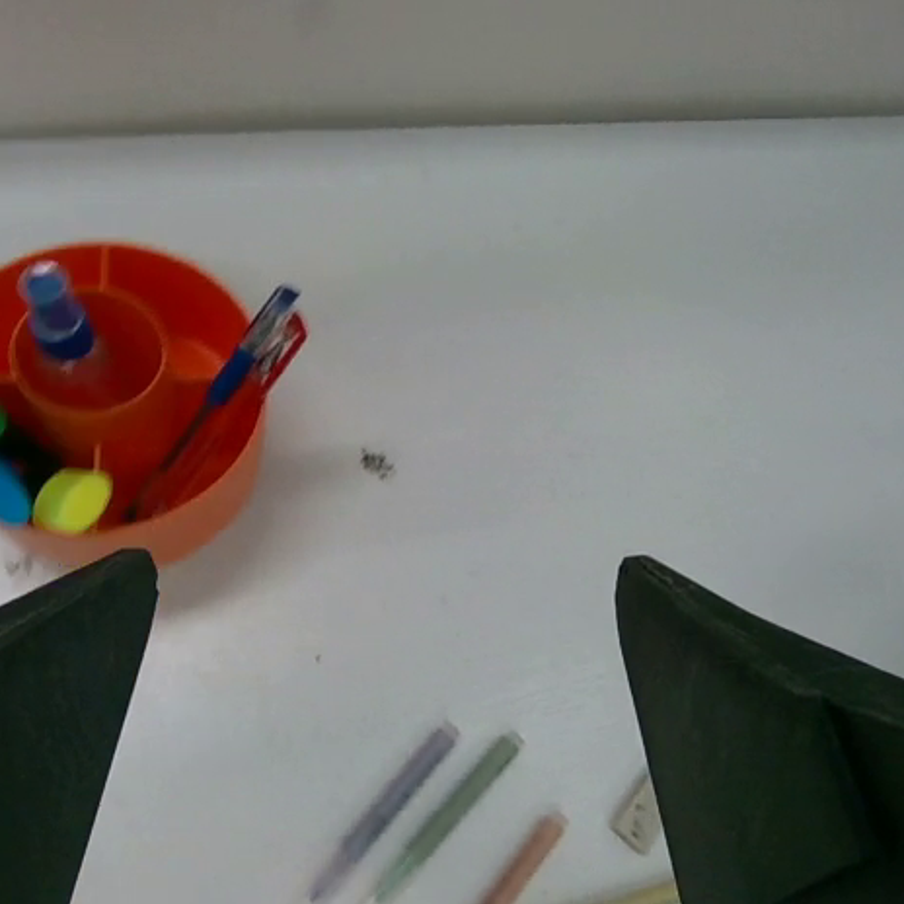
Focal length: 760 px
Given the gripper's current pointing direction, how far ahead of the fingertips is the green pen at (441, 823)? Answer: 0.025 m.
Looking at the image, how far left or right of the fingertips is the green pen at (441, 823)? Answer: It comes to 0.021 m right.
Quick sanity check: is the purple pen at (398, 793) closer than 0.4 m to the end effector tips? Answer: Yep.
